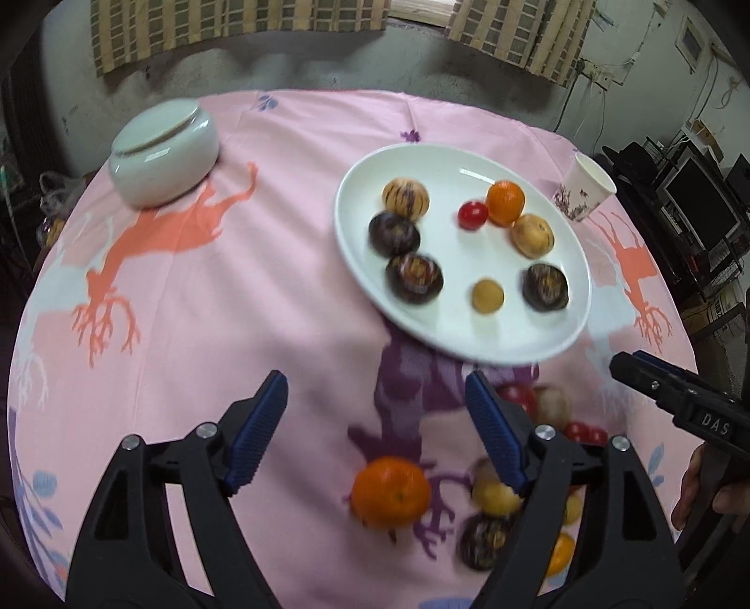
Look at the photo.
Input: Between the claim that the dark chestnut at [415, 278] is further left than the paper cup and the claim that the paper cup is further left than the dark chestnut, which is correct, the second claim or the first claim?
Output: the first claim
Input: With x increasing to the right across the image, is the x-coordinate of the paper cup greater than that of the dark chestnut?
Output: yes
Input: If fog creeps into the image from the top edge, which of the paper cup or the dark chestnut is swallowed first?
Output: the paper cup
